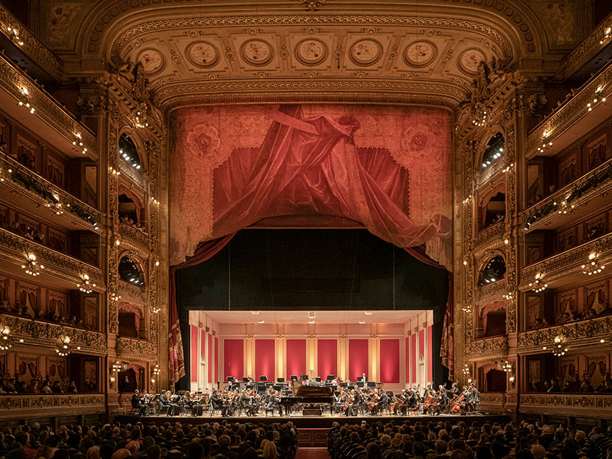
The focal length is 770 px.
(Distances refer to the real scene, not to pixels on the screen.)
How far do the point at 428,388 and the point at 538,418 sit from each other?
6.56 m

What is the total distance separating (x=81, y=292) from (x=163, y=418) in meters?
5.29

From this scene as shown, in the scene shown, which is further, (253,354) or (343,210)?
(253,354)

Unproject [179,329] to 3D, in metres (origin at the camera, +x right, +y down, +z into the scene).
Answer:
(-5.49, 4.34, 33.48)

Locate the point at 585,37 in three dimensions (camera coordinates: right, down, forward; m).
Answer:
(9.16, -6.27, 25.31)

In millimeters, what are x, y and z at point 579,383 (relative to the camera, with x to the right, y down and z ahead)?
(8473, 4778, 23984)

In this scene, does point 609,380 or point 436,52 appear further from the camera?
point 436,52

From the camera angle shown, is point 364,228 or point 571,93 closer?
point 571,93

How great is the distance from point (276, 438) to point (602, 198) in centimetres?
1404

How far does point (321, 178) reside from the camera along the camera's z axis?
33.4 m

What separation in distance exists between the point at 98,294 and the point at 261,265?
9790 mm

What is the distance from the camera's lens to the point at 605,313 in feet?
72.1

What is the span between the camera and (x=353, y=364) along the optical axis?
42.8 m

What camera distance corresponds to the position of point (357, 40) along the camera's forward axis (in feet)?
97.5

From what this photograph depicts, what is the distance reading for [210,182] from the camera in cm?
3348

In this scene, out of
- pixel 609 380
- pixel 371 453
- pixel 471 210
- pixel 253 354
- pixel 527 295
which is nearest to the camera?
pixel 371 453

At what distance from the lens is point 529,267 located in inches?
1035

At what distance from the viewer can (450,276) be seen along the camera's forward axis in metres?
33.6

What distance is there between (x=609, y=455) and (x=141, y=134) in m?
25.9

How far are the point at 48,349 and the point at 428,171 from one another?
58.2ft

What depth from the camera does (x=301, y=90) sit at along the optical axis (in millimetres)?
33469

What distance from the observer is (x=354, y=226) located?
112 feet

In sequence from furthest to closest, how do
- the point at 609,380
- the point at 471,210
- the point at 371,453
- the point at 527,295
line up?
the point at 471,210 > the point at 527,295 > the point at 609,380 > the point at 371,453
